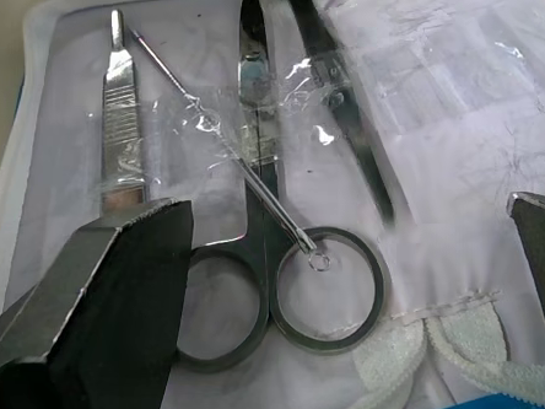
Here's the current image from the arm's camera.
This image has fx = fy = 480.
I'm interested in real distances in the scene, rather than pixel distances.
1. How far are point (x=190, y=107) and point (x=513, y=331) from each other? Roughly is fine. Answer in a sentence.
The real-world distance between point (x=190, y=107) and point (x=513, y=331) is approximately 10 centimetres.
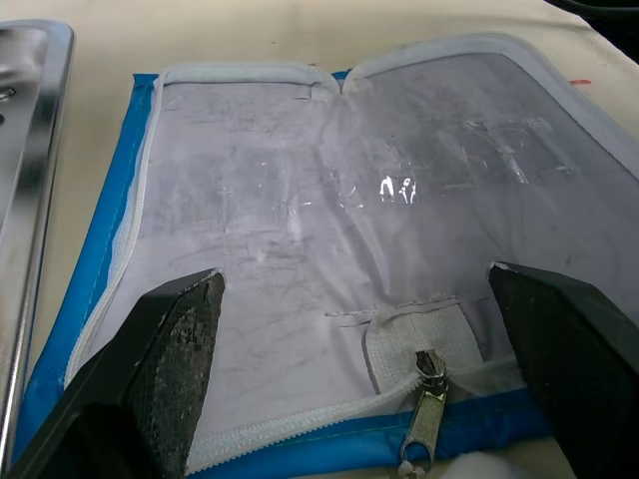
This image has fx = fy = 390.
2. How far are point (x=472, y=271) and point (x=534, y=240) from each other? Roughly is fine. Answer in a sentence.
The real-world distance between point (x=472, y=271) and point (x=534, y=240) is approximately 2 centimetres.
